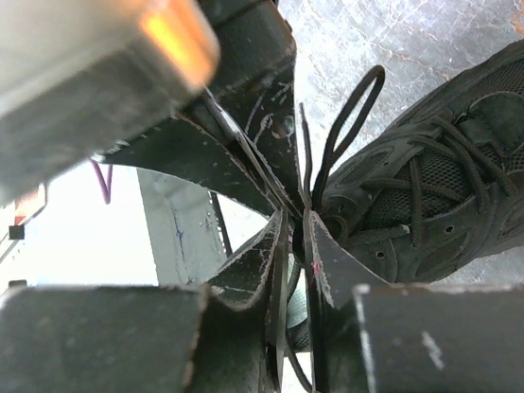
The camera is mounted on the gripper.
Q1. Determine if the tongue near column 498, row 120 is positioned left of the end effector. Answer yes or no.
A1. No.

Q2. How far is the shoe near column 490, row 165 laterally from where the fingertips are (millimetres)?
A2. 83 mm right.

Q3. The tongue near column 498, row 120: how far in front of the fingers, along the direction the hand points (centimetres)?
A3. Approx. 4.2 cm.

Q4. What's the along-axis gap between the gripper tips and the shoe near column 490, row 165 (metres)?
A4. Approx. 0.021 m.

